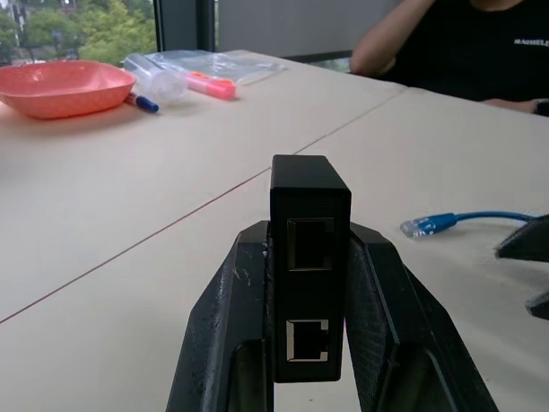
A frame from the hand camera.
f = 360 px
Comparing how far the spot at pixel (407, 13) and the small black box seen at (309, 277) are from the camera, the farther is the spot at pixel (407, 13).
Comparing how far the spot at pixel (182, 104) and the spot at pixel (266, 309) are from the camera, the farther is the spot at pixel (182, 104).
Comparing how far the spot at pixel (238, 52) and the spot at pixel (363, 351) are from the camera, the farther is the spot at pixel (238, 52).
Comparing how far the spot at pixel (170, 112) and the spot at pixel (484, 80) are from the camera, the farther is the spot at pixel (484, 80).
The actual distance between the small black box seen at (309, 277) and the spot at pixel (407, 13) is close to 939 millimetres.
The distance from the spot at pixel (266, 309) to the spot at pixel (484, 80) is 955 millimetres.
